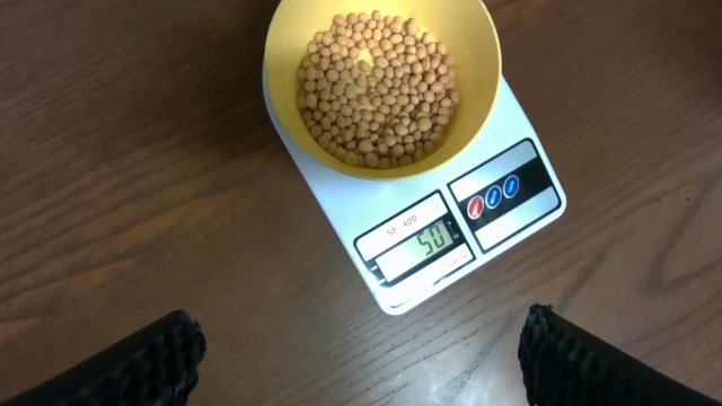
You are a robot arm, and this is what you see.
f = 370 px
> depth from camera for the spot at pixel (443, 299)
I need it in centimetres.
26.4 centimetres
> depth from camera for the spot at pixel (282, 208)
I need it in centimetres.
25.9 centimetres
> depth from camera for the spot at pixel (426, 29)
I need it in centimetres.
22.1 centimetres
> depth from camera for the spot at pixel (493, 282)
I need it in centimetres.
26.7 centimetres
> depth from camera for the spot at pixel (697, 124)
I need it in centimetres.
28.3 centimetres
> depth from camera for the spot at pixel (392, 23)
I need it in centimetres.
22.0 centimetres
